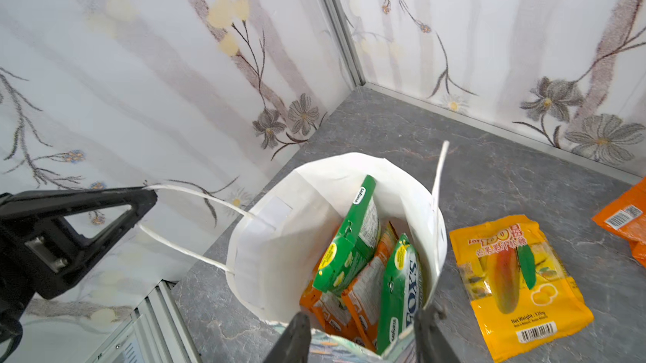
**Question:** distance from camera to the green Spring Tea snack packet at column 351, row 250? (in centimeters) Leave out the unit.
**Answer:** 28.4

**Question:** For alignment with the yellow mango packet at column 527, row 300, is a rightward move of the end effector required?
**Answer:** yes

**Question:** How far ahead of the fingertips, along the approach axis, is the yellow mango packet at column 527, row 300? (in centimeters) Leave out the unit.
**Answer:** 18.4

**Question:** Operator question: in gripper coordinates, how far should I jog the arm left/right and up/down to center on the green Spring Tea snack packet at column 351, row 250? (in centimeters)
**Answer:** left by 0.7; down by 10.1

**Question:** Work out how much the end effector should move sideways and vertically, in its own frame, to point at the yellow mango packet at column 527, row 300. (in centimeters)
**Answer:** right by 22.8; down by 20.1

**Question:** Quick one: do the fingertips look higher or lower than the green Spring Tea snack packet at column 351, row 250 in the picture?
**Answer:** lower

